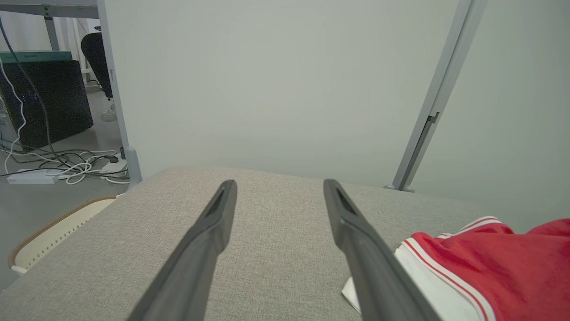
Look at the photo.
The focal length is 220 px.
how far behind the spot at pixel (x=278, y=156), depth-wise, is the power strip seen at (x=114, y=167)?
about 0.341 m
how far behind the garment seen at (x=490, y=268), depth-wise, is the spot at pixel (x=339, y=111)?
about 0.457 m
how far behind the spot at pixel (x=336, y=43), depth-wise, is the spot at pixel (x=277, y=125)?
about 0.116 m
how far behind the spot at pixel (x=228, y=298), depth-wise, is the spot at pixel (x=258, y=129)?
about 0.510 m
